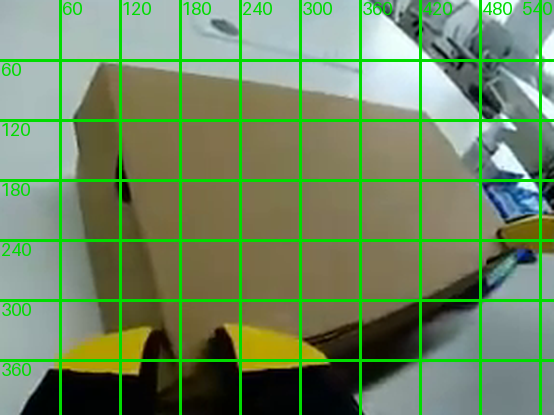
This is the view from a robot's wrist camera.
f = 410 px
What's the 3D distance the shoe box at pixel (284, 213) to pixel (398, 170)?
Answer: 0.100 metres
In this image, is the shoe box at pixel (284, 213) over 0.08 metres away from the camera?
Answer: yes
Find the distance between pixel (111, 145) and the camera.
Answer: 0.157 metres
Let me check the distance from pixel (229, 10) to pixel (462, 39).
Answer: 4.452 metres
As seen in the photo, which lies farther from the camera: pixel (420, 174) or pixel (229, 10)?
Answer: pixel (229, 10)
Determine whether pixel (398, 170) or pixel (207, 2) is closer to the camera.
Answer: pixel (398, 170)
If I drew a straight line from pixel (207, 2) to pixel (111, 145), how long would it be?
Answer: 0.450 metres
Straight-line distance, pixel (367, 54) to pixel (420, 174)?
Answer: 0.530 metres
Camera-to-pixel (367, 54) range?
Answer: 0.705 metres
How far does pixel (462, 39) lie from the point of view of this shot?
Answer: 4.053 metres
